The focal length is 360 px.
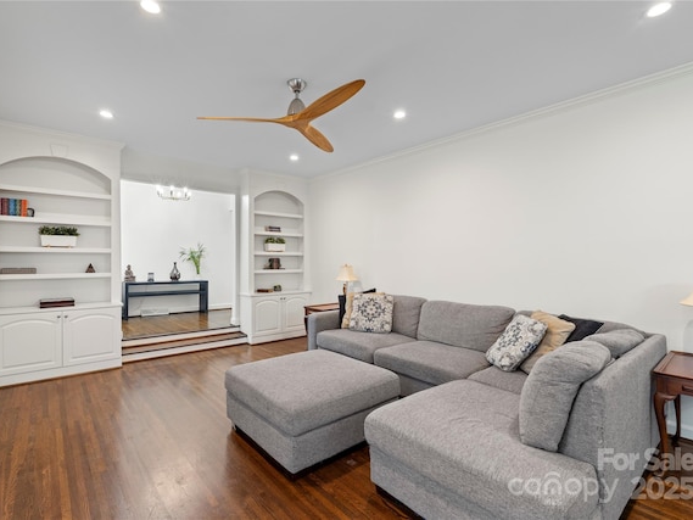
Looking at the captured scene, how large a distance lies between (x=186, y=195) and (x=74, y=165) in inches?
65.0

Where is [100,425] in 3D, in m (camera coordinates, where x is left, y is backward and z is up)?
(1.98, -2.78, -1.33)

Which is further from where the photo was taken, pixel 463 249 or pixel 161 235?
pixel 161 235

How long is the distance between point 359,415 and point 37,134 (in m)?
4.39

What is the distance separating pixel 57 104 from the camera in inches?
123

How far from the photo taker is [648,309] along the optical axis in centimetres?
285

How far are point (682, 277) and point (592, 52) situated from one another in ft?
5.70

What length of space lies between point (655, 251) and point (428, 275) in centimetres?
211

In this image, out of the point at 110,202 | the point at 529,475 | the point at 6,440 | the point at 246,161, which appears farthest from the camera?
the point at 246,161

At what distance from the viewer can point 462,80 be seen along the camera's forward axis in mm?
2819

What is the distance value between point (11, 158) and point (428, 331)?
4.73m

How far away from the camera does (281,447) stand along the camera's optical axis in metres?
2.19

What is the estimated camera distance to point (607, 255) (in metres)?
3.05

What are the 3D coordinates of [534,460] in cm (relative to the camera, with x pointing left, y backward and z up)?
(-78, -152, -84)

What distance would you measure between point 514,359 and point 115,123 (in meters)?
4.30

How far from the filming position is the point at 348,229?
18.1 feet

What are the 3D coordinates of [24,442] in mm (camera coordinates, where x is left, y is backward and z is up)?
(2331, -2496, -1322)

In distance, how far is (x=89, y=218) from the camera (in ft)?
13.8

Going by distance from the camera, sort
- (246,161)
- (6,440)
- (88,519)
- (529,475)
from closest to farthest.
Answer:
(529,475), (88,519), (6,440), (246,161)

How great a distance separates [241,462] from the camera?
2348 mm

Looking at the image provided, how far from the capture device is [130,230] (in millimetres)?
7777

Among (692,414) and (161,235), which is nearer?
(692,414)
